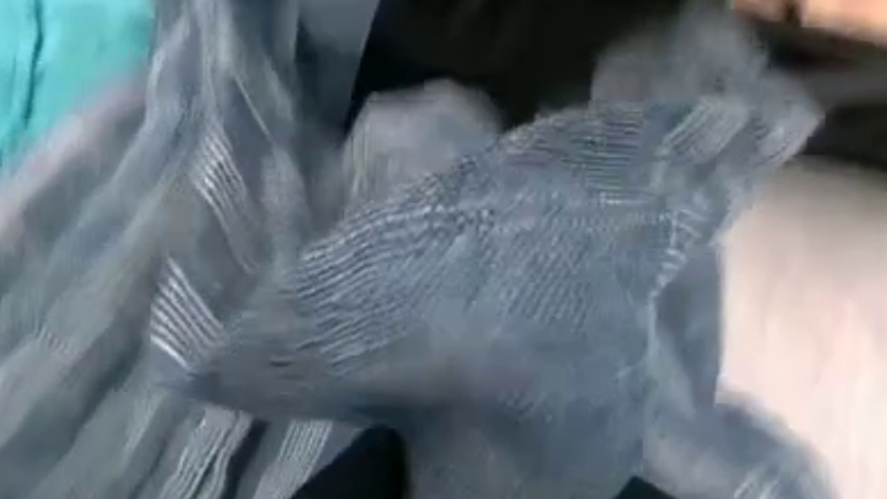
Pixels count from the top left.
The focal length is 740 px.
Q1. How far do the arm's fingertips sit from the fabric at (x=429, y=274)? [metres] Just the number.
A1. 0.041

